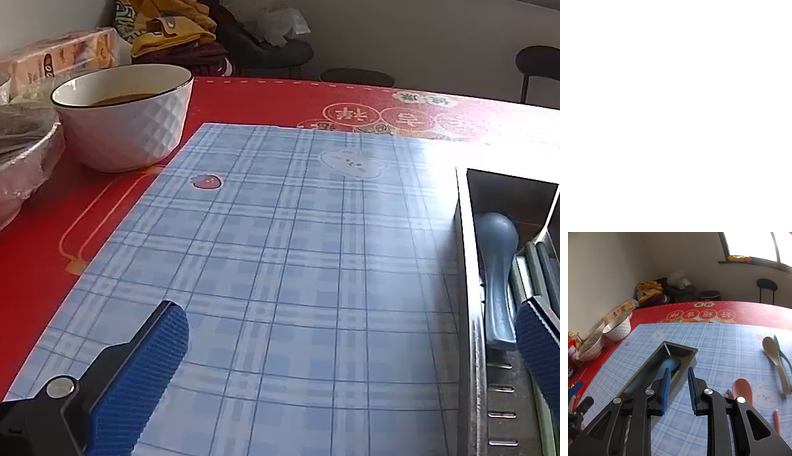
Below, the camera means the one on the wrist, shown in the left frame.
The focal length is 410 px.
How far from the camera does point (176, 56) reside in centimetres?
73.8

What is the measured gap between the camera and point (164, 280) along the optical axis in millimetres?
248

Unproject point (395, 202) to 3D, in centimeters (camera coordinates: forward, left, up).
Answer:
(32.0, -9.4, 2.0)

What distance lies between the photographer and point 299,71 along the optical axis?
1139 millimetres

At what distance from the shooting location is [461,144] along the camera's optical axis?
1.376ft

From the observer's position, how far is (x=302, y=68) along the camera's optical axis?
126.4cm

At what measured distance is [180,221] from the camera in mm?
301

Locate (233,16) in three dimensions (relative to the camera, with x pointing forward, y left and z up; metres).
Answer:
(0.967, 0.141, 0.546)

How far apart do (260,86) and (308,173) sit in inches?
11.24

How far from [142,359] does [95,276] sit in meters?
0.182

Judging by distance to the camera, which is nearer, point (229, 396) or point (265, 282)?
point (229, 396)

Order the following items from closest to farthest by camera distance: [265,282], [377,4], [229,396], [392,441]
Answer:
1. [392,441]
2. [229,396]
3. [265,282]
4. [377,4]

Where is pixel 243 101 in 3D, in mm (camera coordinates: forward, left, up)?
(534, 53, 170)

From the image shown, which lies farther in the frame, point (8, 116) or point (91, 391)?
point (8, 116)

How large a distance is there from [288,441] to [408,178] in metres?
0.263

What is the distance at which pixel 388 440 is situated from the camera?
15.9 cm

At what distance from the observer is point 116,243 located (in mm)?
278

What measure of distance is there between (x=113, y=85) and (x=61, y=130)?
140 mm

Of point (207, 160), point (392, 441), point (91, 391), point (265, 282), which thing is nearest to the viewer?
point (91, 391)

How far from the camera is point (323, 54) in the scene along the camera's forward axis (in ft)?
4.048

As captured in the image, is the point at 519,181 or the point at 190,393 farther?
the point at 519,181

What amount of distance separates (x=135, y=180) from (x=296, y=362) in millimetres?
235

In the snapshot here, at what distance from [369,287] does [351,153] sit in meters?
0.192
